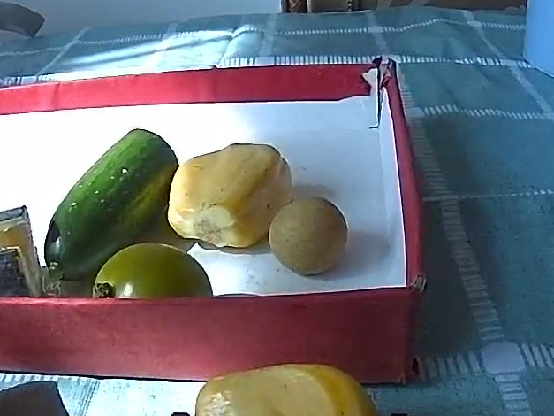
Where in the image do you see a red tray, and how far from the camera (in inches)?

x=83, y=333, 7.2in

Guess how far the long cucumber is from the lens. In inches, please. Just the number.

9.3

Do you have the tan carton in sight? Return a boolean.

False

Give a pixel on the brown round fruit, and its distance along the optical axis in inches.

x=308, y=235, 8.8in

